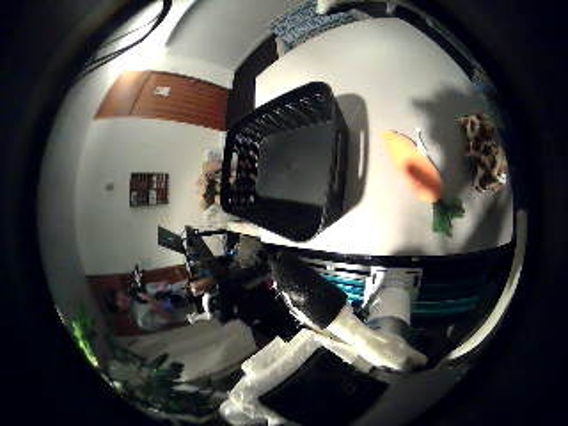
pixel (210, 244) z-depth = 238 cm
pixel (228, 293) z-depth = 72 cm
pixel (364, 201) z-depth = 26 cm
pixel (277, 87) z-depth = 41 cm
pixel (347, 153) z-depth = 26 cm
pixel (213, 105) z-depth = 228 cm
